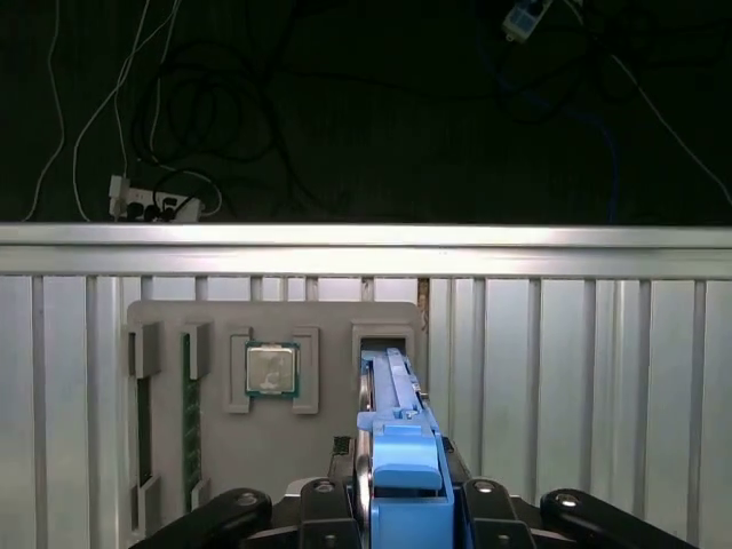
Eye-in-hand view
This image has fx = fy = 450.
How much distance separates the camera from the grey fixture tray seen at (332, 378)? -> 31.6 centimeters.
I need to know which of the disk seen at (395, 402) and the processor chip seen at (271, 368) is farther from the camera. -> The processor chip.
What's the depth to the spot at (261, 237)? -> 32.2 centimeters.
